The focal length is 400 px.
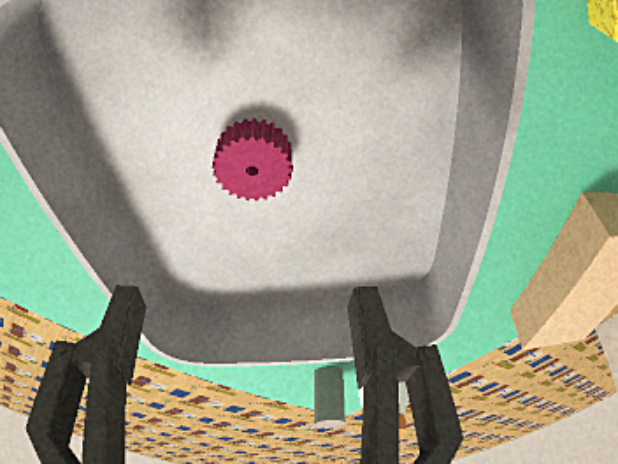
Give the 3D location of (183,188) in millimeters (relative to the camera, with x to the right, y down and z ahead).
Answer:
(-74, -25, 226)

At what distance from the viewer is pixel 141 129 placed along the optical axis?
19.4 cm

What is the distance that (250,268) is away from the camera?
28.1 cm

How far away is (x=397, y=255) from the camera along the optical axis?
27.7cm

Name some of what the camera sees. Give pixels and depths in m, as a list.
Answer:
- box (589,268): 0.235 m
- gear (257,152): 0.188 m
- bin (301,51): 0.170 m

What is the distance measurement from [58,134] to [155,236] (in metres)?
0.103

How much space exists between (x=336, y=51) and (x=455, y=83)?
6.4cm

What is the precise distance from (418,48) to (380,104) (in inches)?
1.39

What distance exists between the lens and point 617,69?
0.175 metres

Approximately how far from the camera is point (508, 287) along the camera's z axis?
32.1cm

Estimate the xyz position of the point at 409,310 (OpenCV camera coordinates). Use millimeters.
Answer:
(77, 59, 291)

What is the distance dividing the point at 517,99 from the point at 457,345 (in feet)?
1.055

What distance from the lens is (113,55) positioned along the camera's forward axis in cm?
16.1

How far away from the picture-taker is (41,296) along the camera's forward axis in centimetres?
31.5

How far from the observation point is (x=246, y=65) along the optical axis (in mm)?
173
